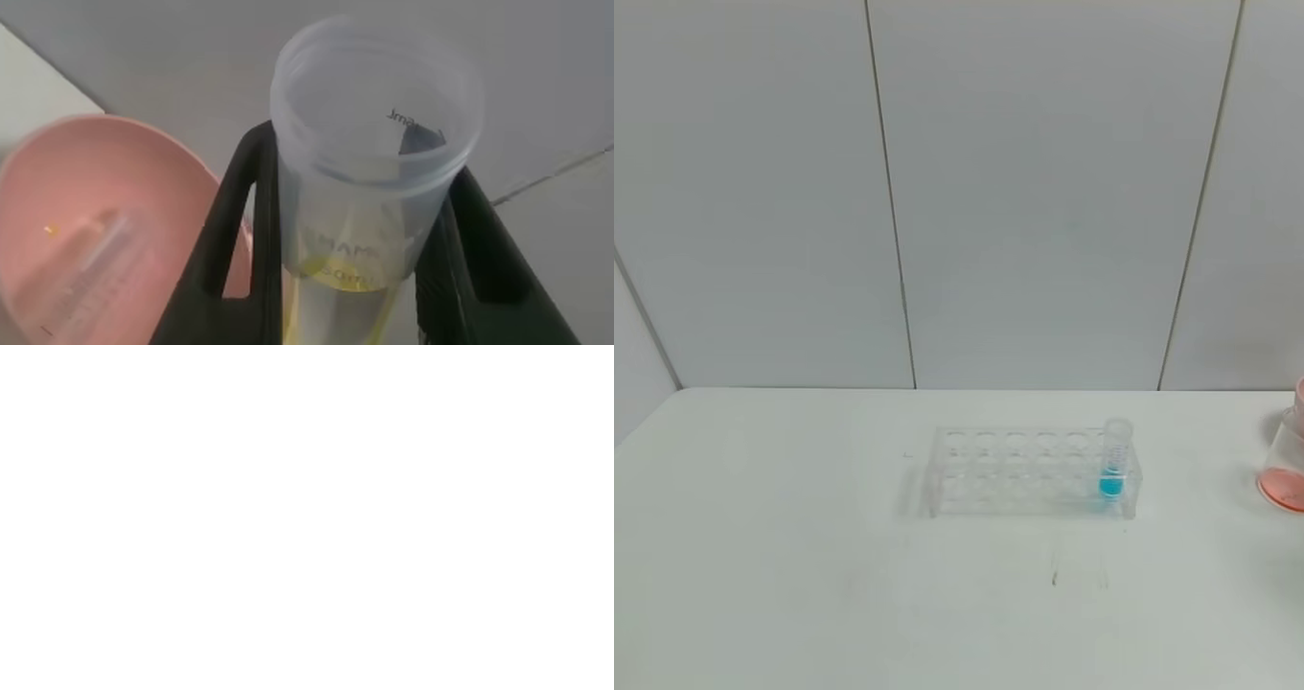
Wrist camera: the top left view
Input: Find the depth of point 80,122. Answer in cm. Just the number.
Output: 26.9
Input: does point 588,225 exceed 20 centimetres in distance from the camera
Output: Yep
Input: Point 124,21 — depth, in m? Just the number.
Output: 0.329
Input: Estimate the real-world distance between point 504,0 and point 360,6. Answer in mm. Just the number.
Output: 82
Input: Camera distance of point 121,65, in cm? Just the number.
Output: 34.9
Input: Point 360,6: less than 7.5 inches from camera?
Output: Nope
